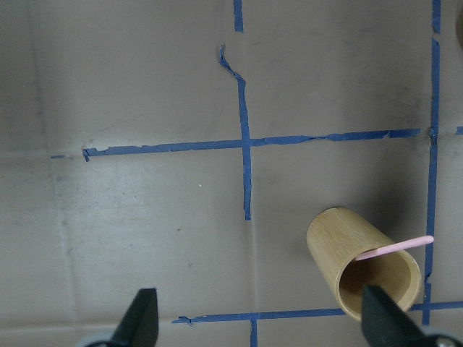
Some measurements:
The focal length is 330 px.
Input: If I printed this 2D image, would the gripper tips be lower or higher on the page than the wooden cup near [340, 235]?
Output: The gripper tips are lower in the 2D image.
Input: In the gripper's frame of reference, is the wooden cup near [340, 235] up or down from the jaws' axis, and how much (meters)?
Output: The up/down offset of the wooden cup near [340, 235] from the tool axis, in the tool frame, is 0.026 m down.
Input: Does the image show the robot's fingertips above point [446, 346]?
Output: Yes.
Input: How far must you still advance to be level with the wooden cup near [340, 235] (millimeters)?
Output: Along the gripper's pointing direction, the wooden cup near [340, 235] lies ahead of the fingertips by 195 mm.
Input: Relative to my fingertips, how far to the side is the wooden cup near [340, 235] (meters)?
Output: The sideways correction needed to align the end effector with the wooden cup near [340, 235] is 0.102 m to the right.
